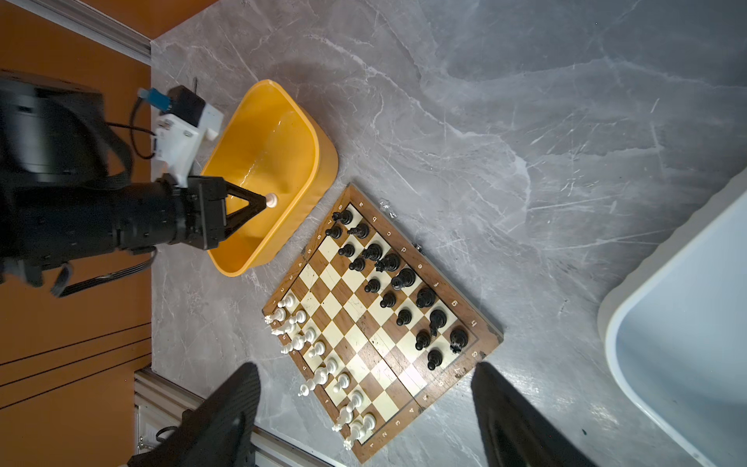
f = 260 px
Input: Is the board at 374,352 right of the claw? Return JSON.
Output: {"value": true}
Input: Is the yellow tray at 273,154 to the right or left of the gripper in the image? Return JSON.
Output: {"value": "left"}
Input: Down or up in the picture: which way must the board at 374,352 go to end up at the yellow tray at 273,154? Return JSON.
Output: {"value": "up"}
